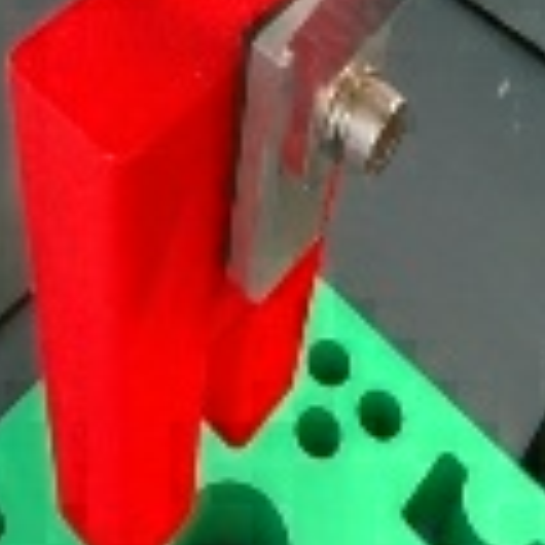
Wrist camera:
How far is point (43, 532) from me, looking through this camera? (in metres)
It's about 0.340 m away.

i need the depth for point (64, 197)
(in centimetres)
About 12.2 cm.

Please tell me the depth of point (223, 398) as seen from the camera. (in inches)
It's roughly 7.8 in from the lens.

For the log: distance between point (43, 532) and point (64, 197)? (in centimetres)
It comes to 24.7 cm.

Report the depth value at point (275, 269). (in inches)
Its depth is about 5.8 in.

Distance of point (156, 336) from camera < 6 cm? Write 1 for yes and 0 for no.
0

